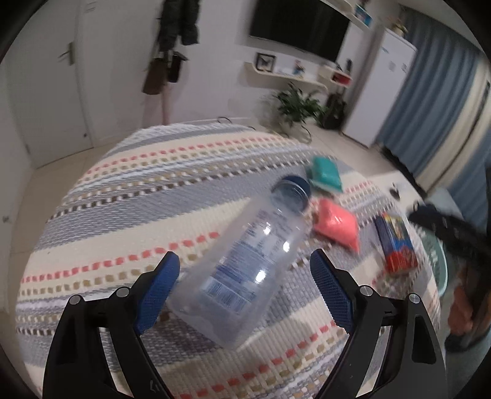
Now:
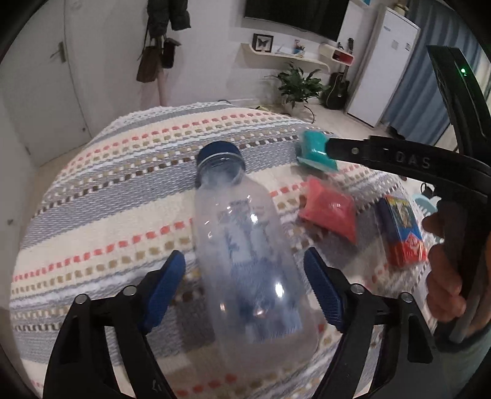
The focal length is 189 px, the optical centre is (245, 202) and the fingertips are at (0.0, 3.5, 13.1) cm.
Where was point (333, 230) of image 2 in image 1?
[339, 242]
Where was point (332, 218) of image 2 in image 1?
[340, 231]
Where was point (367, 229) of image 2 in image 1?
[366, 241]
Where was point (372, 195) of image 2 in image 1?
[370, 213]
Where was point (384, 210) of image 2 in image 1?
[380, 226]
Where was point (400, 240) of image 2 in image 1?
[394, 250]
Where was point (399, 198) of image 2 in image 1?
[393, 215]
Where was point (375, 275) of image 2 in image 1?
[374, 281]
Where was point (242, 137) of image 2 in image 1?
[261, 159]
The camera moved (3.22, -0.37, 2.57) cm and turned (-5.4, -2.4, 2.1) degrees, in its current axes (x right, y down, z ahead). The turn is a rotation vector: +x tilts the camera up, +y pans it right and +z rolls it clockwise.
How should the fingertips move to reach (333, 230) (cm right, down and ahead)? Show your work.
In image 1: (339, 242)
Lens distortion: too large to triangulate
Depth by eye: about 15.3 cm
Right of the camera: about 7.7 cm
Down from the camera: about 2.4 cm
From the fingertips = (right, down, depth) - fingertips = (7.7, 2.4, 15.3) - (0.0, 3.5, 13.1) = (7.7, -1.1, 2.2) cm
Between the fingers? no
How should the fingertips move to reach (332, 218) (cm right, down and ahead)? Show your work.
In image 1: (340, 231)
Lens distortion: too large to triangulate
Depth by eye: about 14.9 cm
Right of the camera: about 7.4 cm
Down from the camera: about 1.4 cm
From the fingertips = (right, down, depth) - fingertips = (7.4, 1.4, 14.9) - (0.0, 3.5, 13.1) = (7.4, -2.1, 1.8) cm
Between the fingers? no
